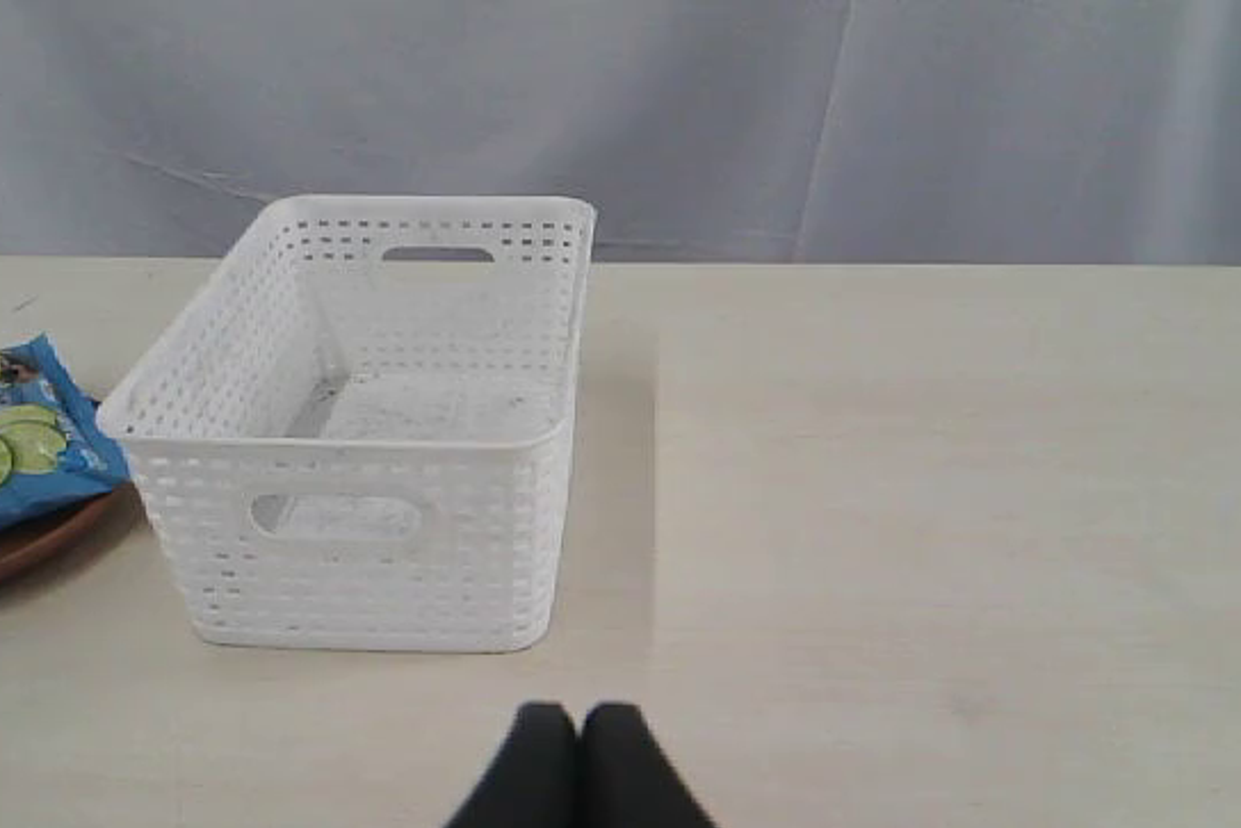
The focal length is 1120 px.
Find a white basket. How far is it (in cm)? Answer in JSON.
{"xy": [400, 480], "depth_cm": 34.1}
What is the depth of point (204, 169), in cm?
102.5
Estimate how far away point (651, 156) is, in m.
0.986
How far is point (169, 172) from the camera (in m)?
1.028
